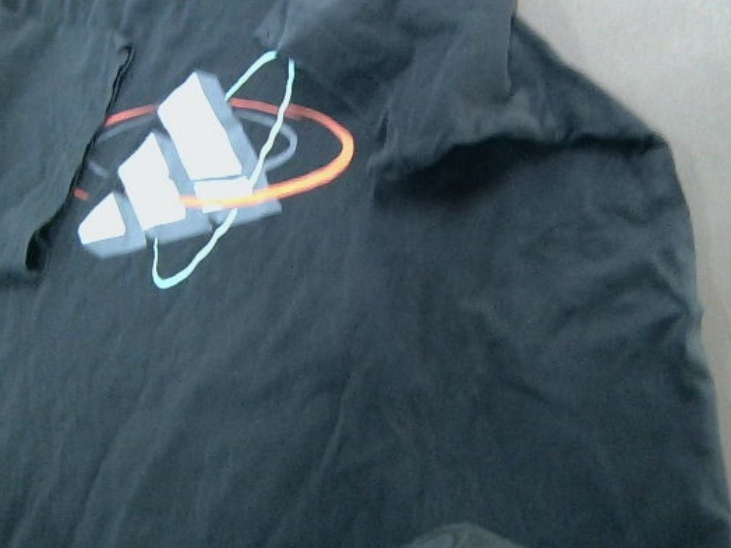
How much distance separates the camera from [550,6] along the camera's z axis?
1.130 feet

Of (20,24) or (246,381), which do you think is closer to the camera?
(246,381)

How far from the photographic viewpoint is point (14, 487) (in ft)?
1.422

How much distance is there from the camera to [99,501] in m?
0.401

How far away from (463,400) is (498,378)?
2.1cm

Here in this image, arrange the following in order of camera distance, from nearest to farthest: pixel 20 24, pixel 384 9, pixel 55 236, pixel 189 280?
pixel 384 9, pixel 189 280, pixel 55 236, pixel 20 24

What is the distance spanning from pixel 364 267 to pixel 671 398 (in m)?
0.167

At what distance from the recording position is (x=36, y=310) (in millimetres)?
455

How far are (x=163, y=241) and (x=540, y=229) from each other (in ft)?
0.784

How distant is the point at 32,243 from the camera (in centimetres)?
46.7

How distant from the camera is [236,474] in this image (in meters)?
0.366

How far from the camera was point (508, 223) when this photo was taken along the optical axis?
0.328 m

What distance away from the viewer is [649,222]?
0.297 meters

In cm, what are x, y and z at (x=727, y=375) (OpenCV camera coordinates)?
(15.4, 4.3, 27.1)

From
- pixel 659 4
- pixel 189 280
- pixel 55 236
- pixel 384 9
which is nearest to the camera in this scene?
pixel 659 4

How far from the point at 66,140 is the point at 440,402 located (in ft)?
1.111

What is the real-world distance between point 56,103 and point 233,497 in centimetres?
32.4

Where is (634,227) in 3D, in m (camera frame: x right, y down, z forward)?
(0.126, -0.022, 0.299)

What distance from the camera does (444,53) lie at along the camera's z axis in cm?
36.1

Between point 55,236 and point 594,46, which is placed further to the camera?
point 55,236

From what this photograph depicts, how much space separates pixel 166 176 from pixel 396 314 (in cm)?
19.0

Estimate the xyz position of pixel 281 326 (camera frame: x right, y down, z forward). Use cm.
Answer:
(-4.8, 3.0, 37.3)

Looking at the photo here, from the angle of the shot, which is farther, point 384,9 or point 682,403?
point 384,9
